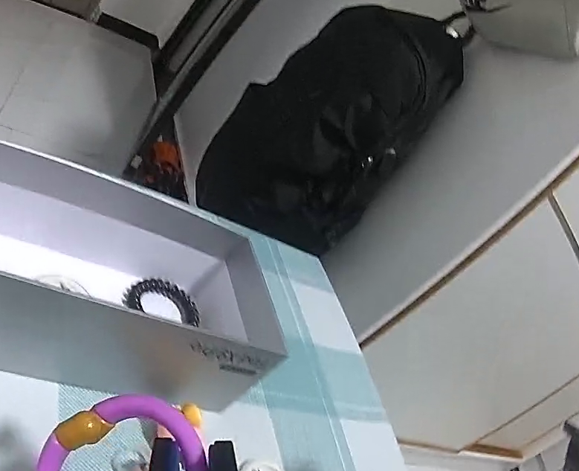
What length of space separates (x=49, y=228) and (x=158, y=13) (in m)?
2.349

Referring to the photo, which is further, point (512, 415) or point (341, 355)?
point (512, 415)

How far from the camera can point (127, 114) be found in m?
1.495

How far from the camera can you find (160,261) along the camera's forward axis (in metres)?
0.285

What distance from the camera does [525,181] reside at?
0.498 meters

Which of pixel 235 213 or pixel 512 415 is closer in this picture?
pixel 235 213

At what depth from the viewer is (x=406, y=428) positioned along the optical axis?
901 mm

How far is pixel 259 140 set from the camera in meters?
0.642

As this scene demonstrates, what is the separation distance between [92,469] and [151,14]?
2.472 metres

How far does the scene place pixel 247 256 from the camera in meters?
0.288

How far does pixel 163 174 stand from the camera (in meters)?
1.177

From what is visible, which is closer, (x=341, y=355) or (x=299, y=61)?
(x=341, y=355)

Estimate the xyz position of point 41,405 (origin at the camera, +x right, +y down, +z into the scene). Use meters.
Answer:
(-0.112, 0.075, 0.176)

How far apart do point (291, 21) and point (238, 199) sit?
70.0 cm

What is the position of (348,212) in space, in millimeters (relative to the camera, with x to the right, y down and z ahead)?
(80, -32, 616)

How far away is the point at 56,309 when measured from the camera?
0.527 feet

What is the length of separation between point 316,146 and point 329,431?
0.366 metres

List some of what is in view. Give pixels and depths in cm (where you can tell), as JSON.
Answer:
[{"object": "grey box", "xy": [87, 313], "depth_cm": 16.8}, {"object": "purple bangle", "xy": [72, 469]}, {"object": "black coiled band", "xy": [157, 302]}]
